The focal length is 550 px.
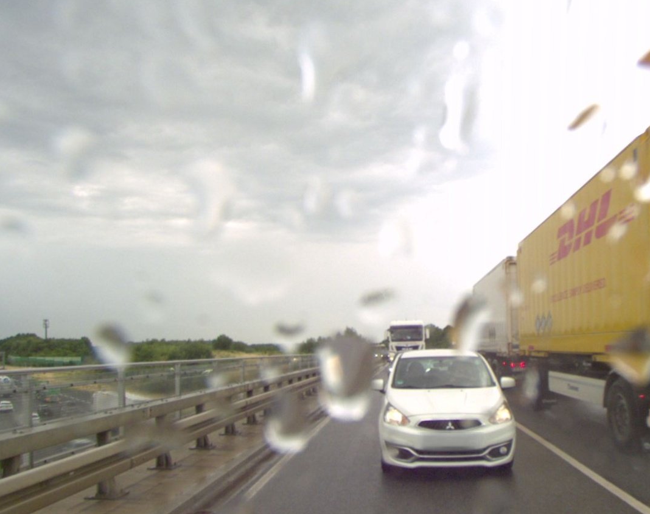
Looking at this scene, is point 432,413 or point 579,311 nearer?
point 432,413

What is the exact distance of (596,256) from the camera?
7.57 m

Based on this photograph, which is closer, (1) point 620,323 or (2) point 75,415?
(1) point 620,323

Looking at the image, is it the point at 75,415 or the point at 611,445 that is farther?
the point at 75,415

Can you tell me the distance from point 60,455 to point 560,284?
26.2 feet

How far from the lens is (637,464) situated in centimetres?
643

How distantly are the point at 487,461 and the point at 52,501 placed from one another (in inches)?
171

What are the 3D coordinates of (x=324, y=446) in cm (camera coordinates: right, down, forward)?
(1, 320, 911)

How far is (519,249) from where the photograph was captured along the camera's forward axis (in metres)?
12.7

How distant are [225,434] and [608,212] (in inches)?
245

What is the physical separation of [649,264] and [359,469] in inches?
177

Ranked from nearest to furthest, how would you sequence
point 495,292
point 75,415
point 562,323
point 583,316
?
1. point 583,316
2. point 562,323
3. point 495,292
4. point 75,415

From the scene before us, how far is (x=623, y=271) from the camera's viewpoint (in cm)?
665

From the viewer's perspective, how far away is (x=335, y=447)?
903 centimetres

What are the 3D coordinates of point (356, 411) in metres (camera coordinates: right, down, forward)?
(0.84, 4.02, 14.02)

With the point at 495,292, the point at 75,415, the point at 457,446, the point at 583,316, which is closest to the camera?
the point at 457,446

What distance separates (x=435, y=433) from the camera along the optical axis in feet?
18.7

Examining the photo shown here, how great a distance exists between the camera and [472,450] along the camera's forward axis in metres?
6.10

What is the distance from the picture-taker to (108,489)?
5011 mm

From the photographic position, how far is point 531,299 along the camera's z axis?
40.9 feet

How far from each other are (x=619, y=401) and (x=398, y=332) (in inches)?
1216

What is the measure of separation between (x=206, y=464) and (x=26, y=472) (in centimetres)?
351

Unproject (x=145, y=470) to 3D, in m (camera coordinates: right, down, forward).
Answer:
(-1.82, 2.18, 5.67)
